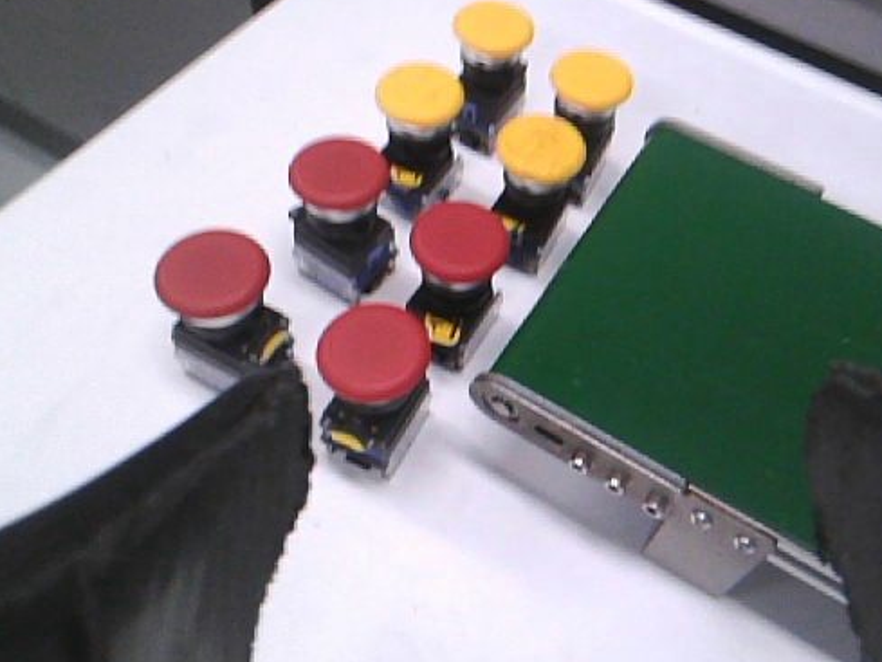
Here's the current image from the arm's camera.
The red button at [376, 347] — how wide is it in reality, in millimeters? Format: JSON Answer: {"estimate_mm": 37}
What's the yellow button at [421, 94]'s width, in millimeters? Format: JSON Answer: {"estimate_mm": 38}
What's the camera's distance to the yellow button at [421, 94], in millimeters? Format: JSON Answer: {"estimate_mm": 384}
